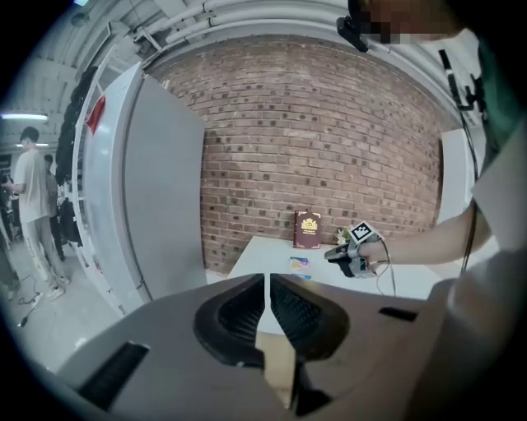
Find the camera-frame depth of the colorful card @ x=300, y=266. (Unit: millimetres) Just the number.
551
